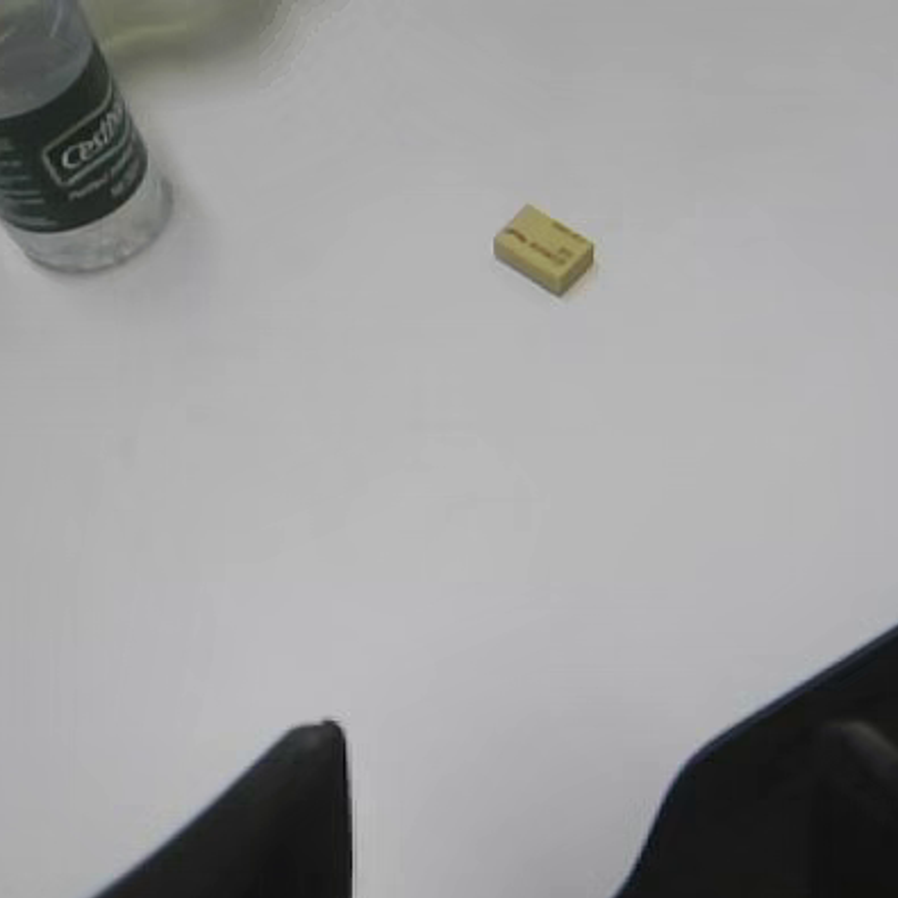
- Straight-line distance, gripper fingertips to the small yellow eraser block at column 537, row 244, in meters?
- Estimated at 0.311 meters.
